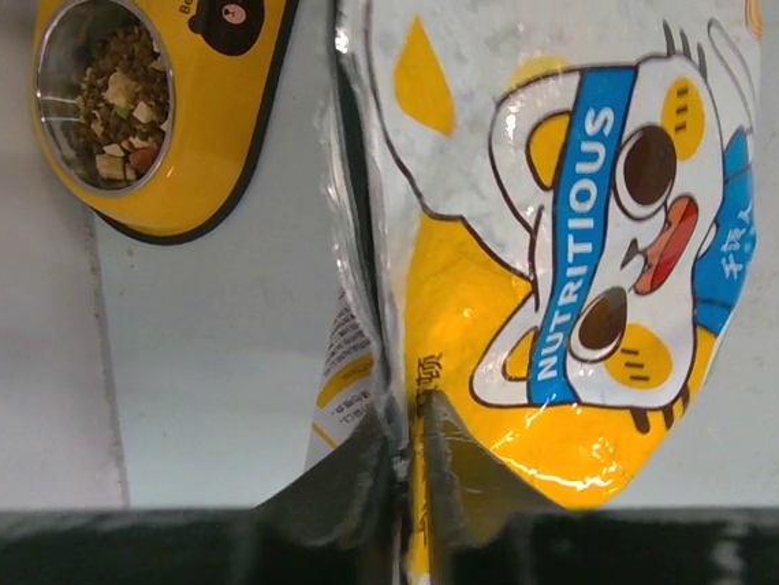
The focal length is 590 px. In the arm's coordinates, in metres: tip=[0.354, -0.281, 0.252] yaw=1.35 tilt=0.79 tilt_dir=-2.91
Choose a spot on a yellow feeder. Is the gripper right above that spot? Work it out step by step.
Yellow feeder: at (222, 37)
Spot straight below the gripper: (567, 291)
Error right in the picture ≈ -0.224 m
Error up in the picture ≈ 0.163 m
Picture right, in the arm's axes = (cos(yaw), sin(yaw)) = (cos(1.35), sin(1.35)) = (0.219, 0.976)
Picture up, in the arm's axes = (-sin(yaw), cos(yaw)) = (-0.976, 0.219)
Move = error right × picture right + error up × picture up = -0.224 × (0.219, 0.976) + 0.163 × (-0.976, 0.219) = (-0.208, -0.183) m
Goal = tip + move = (0.354, -0.281) + (-0.208, -0.183) = (0.146, -0.464) m
Distance to move = √((-0.208)² + (-0.183)²) = 0.277 m
Lined up (within 0.02 m)? 0.277 ≥ 0.02, so no
